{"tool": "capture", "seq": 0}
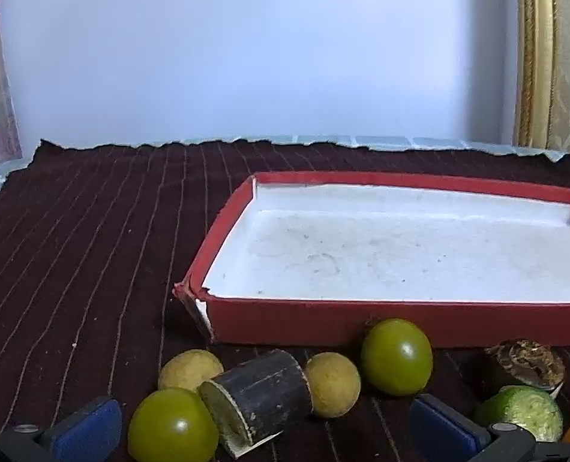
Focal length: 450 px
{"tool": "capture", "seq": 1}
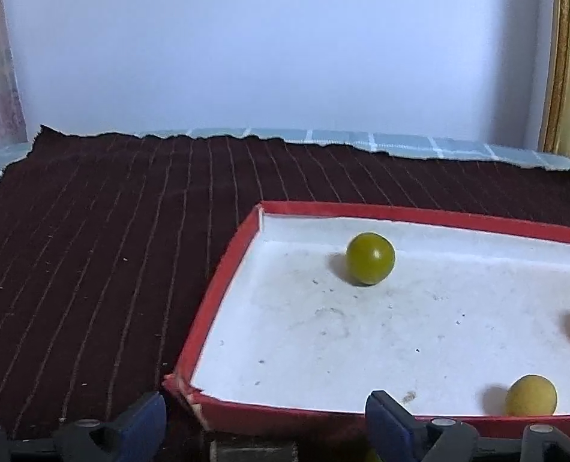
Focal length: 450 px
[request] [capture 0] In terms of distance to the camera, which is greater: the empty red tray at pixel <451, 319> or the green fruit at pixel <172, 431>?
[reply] the empty red tray
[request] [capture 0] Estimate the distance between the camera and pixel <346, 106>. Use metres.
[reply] 0.903 metres
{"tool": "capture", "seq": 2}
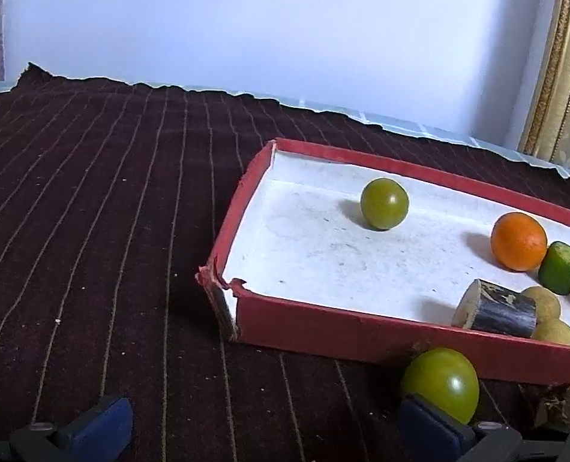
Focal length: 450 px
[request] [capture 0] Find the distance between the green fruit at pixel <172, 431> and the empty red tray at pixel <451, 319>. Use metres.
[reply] 0.134 metres
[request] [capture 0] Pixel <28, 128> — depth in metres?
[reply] 1.035 metres
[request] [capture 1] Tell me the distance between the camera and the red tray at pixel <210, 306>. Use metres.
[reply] 0.236 metres
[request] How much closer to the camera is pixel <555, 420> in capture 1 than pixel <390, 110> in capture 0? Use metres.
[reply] 0.730 metres
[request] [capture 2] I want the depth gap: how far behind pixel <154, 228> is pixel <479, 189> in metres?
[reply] 0.074 metres
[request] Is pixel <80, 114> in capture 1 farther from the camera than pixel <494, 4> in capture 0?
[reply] yes
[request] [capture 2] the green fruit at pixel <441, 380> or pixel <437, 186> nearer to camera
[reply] the green fruit at pixel <441, 380>
